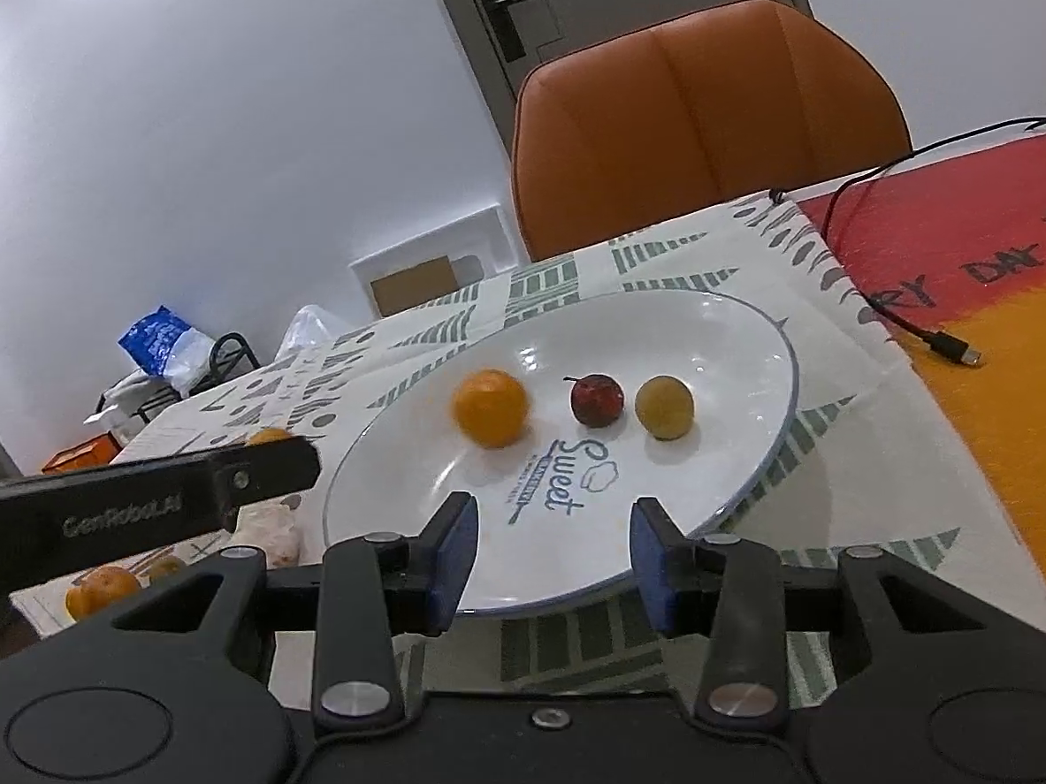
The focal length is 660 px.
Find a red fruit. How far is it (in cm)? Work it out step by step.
Position in the image: (597, 398)
Opposite edges: (597, 374), (597, 428)
Size in the image = 428 - 374 = 54 px
True size ~ 2.5 cm
Distance = focal length * true size / size in the image = 660 * 2.5 / 54 = 30.6 cm
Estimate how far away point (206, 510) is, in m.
0.134
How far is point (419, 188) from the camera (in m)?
1.761
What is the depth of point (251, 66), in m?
1.603
